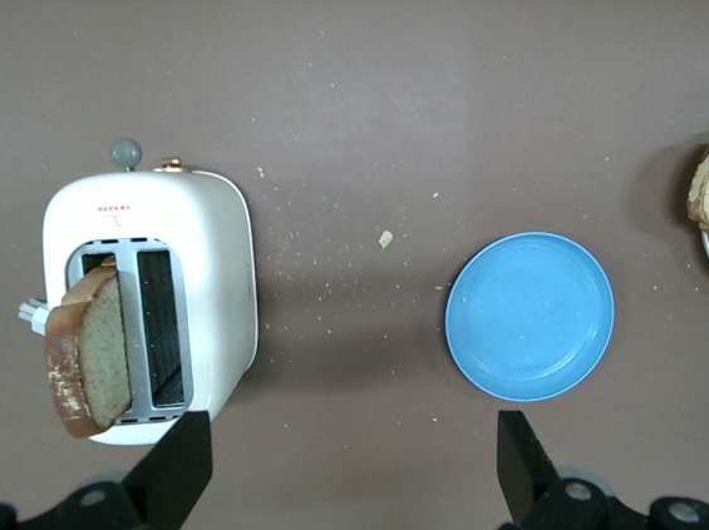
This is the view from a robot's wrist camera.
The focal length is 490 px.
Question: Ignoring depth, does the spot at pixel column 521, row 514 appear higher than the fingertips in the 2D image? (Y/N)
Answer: N.

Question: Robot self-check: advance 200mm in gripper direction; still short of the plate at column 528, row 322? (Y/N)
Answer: Y.

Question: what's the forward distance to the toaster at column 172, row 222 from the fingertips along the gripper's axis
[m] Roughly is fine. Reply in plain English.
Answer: The gripper's remaining advance to be level with the toaster at column 172, row 222 is 0.21m.

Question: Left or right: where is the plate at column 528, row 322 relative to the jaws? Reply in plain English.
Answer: Aligning the TCP with the plate at column 528, row 322 requires a shift to the right.

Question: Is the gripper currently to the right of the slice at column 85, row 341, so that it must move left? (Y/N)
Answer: Y.

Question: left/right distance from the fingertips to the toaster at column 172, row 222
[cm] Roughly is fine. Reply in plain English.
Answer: Seen from the wrist camera, the toaster at column 172, row 222 is offset from the fingertips by 16cm to the left.

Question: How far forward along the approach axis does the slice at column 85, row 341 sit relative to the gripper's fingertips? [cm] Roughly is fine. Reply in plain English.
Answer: The forward distance from the fingertips along the gripper's pointing direction to the slice at column 85, row 341 is 15cm.

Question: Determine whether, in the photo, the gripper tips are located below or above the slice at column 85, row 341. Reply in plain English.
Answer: The gripper tips appear below the slice at column 85, row 341 in the photo.

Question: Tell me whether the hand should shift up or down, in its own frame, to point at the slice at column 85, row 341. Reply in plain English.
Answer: In the gripper's frame, the vertical direction toward the slice at column 85, row 341 is down.

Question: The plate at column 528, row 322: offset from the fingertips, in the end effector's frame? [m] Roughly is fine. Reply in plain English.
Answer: The TCP reaches the plate at column 528, row 322 after a tool-frame translation of 0.18m to the right, 0.07m down and 0.40m forward.

